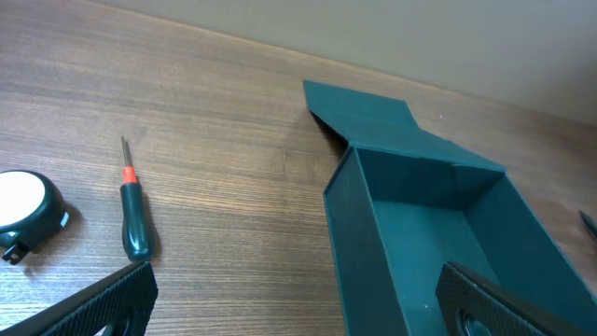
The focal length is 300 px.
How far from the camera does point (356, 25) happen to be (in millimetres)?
549

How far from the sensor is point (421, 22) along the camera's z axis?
55.0 cm

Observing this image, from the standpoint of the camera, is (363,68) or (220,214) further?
(363,68)

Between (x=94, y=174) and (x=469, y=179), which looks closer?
(x=94, y=174)

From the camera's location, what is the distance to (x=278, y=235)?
295mm

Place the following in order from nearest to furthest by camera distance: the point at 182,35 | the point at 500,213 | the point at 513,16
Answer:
the point at 500,213, the point at 182,35, the point at 513,16

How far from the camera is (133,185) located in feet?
0.882

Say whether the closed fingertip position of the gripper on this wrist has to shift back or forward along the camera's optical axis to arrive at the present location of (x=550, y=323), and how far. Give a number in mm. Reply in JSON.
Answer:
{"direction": "back", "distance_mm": 37}

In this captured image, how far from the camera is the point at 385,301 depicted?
0.209 m

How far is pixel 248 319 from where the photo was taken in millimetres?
236

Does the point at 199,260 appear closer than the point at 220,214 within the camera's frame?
Yes

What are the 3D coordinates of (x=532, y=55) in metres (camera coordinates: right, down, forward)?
(0.480, -0.232, 0.614)

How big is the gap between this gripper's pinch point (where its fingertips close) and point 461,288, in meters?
0.047

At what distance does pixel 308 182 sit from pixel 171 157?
0.503 feet

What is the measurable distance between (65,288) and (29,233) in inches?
1.83

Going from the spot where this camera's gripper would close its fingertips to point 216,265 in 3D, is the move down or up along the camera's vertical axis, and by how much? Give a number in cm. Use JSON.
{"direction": "down", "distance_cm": 4.9}

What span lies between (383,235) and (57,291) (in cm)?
29.1

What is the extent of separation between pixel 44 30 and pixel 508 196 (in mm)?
623

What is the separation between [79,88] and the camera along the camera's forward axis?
35.3cm

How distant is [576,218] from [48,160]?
2.286 feet

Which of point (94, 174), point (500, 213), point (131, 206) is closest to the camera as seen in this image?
point (131, 206)

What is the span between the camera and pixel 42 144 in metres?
0.289

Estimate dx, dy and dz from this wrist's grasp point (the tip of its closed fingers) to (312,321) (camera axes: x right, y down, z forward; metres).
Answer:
(0.013, 0.093, 0.154)

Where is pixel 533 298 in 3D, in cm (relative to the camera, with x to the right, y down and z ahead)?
(23.1, 12.7, 29.4)

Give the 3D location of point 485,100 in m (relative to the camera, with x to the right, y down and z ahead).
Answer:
(0.424, -0.155, 0.680)

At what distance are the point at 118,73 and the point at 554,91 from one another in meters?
0.874

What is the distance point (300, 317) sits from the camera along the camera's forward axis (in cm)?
24.9
